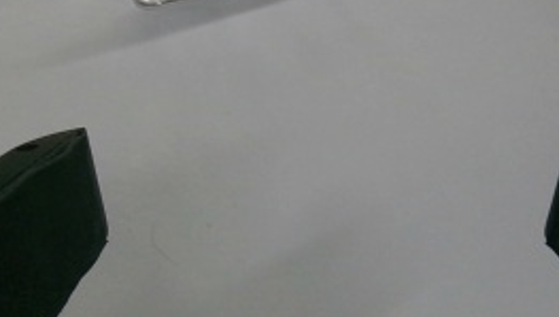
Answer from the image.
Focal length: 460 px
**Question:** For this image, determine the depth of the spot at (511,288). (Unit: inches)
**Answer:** The depth of the spot at (511,288) is 8 in.

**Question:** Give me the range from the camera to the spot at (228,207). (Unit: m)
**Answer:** The distance between the lens and the spot at (228,207) is 0.20 m.

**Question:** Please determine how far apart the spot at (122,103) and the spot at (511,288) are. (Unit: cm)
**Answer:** From the spot at (122,103) to the spot at (511,288) it is 20 cm.

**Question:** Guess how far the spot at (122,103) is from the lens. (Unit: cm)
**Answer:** From where the picture was taken, the spot at (122,103) is about 23 cm away.

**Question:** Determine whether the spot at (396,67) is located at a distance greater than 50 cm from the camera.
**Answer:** No.

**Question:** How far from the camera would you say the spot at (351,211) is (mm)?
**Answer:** From the lens, the spot at (351,211) is about 206 mm away.

